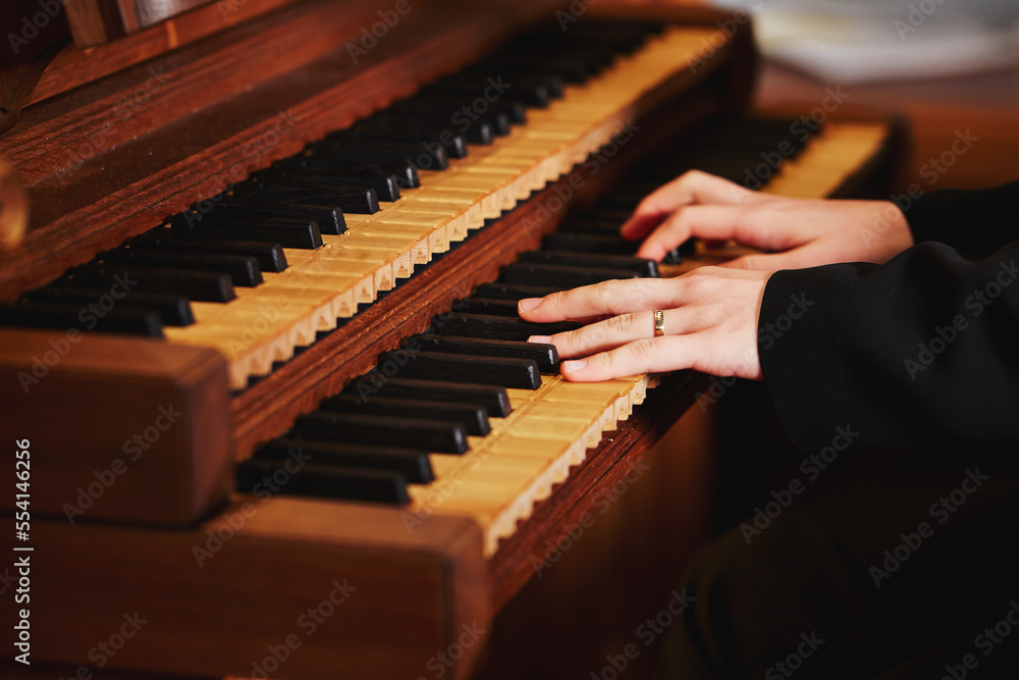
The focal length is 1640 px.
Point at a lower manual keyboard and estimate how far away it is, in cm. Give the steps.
Location: (539, 411)
Endpoints: (244, 487), (880, 125)
Span in pixels = sqrt((880 - 244)**2 + (487 - 125)**2) = 732 px
Real span ~ 50.0 cm
Distance = focal length * real span / span in pixels = 1640 * 50.0 / 732 = 112.0 cm
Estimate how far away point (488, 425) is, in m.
1.091
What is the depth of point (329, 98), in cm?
145.2
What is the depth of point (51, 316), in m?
1.032
